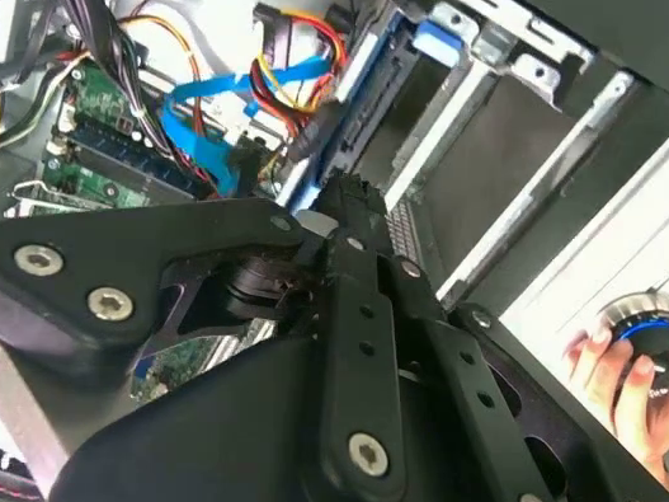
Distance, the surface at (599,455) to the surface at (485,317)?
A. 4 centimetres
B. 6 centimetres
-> A.
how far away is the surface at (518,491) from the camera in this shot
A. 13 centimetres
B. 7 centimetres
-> B.
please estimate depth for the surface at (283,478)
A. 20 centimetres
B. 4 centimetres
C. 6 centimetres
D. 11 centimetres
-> C.
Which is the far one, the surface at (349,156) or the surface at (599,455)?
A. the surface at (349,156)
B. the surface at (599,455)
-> A.
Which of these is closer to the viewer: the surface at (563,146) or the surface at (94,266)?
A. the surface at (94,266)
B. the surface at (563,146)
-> A.
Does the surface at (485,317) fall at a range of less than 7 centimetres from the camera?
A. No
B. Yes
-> A.
